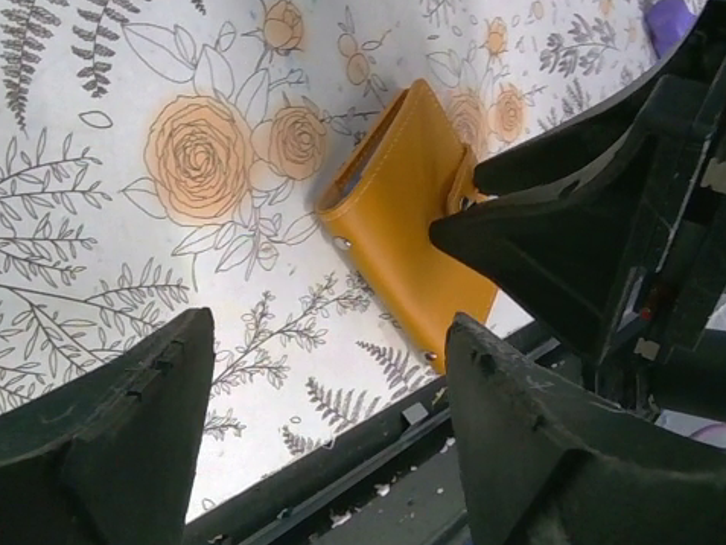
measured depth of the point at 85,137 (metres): 0.17
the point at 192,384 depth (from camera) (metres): 0.13
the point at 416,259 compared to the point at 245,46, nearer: point at 245,46
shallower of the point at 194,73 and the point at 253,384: point at 194,73
